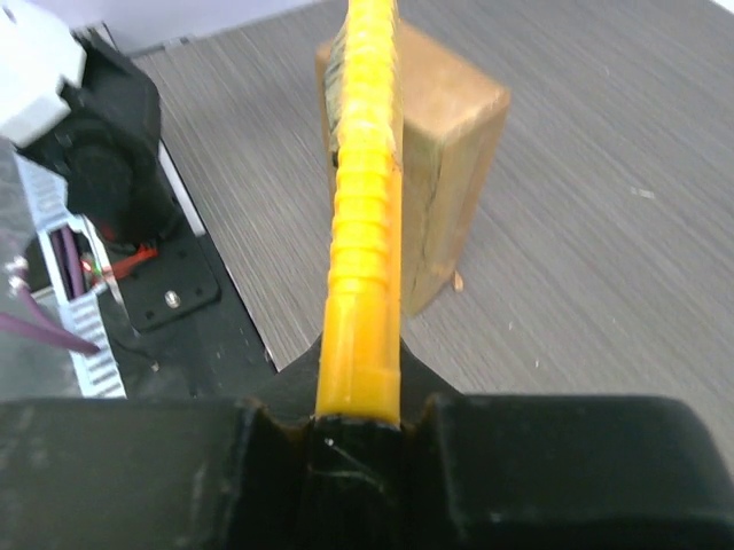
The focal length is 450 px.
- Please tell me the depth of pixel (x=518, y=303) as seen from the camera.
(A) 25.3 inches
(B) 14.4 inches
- B
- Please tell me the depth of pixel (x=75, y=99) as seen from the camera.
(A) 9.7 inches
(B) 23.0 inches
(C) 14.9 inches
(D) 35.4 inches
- A
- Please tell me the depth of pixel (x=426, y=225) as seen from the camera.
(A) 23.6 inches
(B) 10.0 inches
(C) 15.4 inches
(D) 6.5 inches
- B
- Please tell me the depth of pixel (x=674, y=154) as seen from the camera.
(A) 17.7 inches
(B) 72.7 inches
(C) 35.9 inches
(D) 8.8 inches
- A
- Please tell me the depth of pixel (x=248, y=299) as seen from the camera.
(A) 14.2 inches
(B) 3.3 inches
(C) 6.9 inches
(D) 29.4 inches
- A
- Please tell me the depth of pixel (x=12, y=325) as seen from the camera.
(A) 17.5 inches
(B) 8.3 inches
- B
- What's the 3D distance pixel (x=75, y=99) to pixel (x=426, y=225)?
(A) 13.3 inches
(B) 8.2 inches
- B
